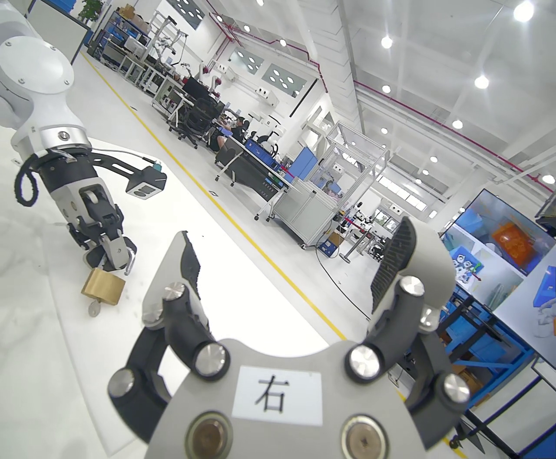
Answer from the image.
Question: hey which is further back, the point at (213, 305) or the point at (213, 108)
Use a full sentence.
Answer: Of the point at (213, 305) and the point at (213, 108), the one with the larger depth is the point at (213, 108).

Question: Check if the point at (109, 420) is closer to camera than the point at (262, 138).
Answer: yes

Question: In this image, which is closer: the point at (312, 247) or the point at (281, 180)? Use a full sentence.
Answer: In this photo, of the point at (312, 247) and the point at (281, 180), the one closer to the camera is the point at (281, 180).

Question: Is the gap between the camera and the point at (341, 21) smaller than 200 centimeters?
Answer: no

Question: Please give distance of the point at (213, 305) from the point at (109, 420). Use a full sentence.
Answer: The segment joining the point at (213, 305) and the point at (109, 420) has a length of 20 centimeters.

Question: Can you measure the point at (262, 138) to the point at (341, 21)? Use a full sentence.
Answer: Taking depth into account, the point at (262, 138) and the point at (341, 21) are 261 centimeters apart.

